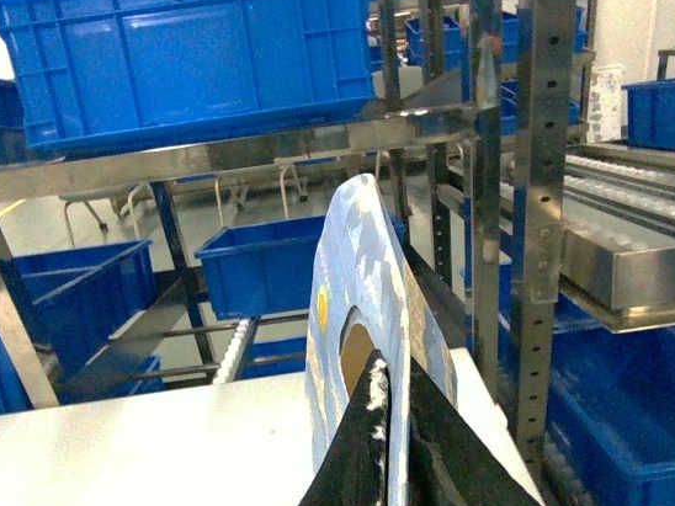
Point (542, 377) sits 31.4 inches from the camera.
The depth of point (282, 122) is 23.9 inches.
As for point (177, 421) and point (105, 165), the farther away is point (177, 421).
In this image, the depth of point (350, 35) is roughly 22.4 inches.
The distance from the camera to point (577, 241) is 25.9 inches.
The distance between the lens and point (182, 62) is 22.3 inches.
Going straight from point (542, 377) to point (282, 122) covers 22.5 inches.
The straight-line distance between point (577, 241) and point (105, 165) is 23.7 inches.
